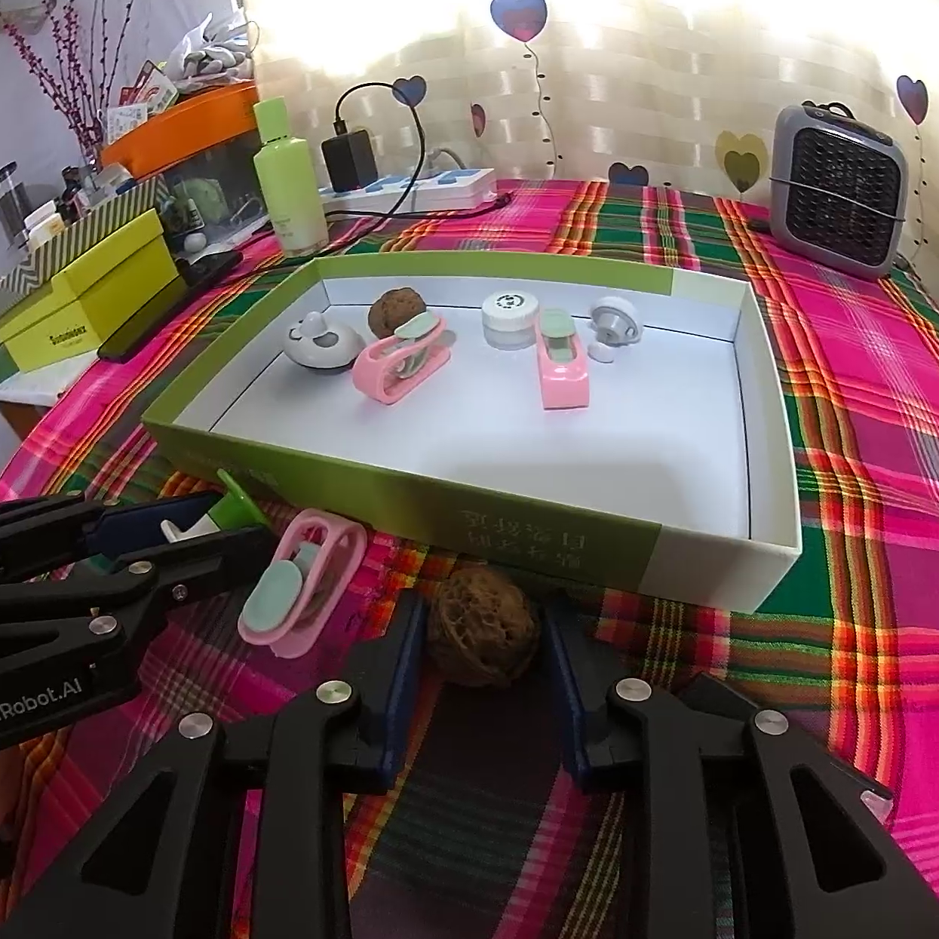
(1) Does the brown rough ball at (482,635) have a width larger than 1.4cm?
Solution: Yes
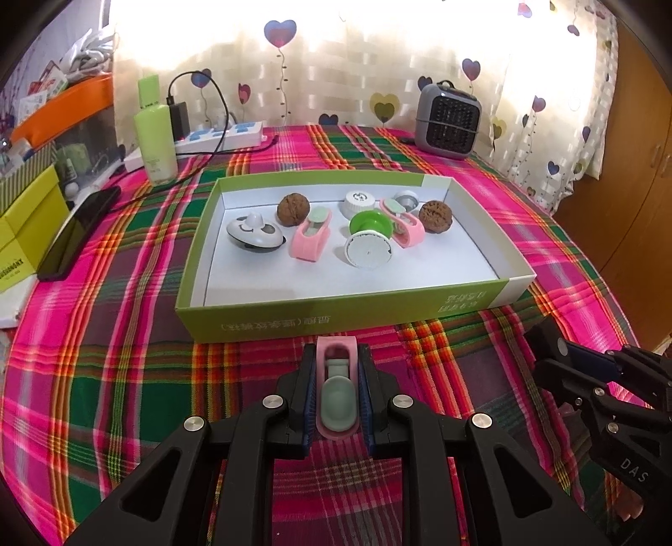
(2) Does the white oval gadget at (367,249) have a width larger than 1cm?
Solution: Yes
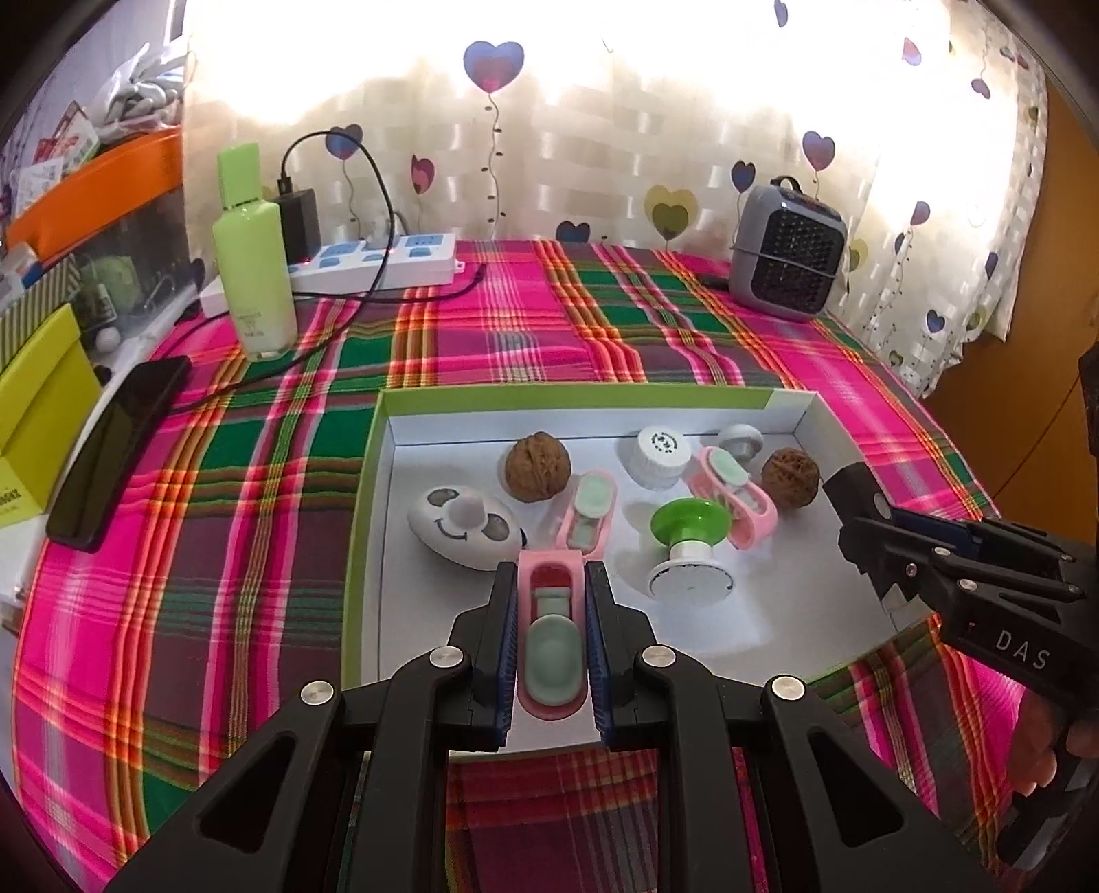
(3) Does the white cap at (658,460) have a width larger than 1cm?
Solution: Yes
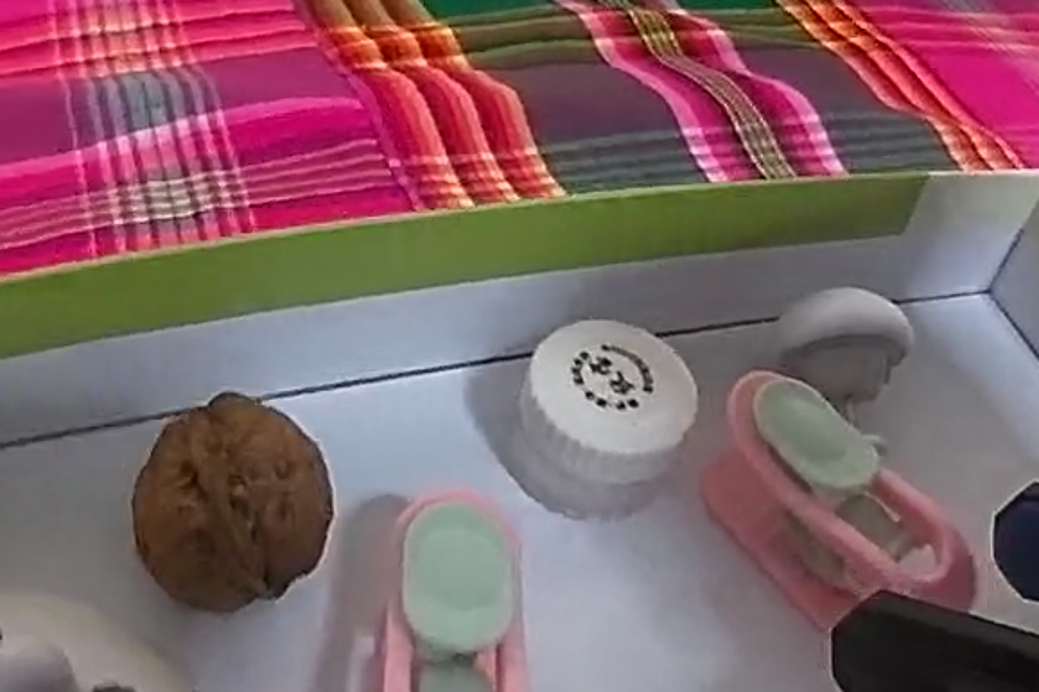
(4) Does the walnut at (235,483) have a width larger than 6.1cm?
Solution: No
